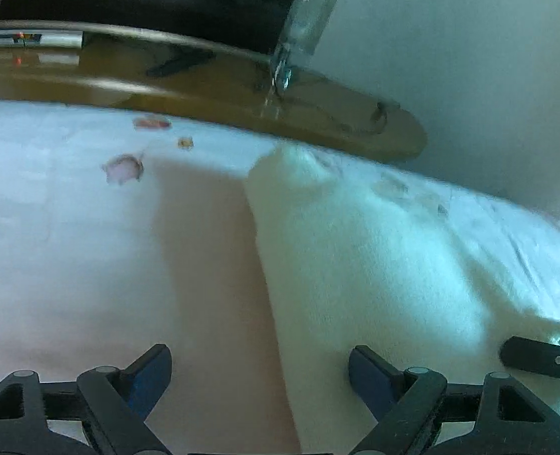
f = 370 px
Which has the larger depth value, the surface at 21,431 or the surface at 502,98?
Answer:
The surface at 502,98
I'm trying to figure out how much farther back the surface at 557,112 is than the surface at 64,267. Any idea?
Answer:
0.926m
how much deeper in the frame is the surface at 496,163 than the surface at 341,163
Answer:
0.853m
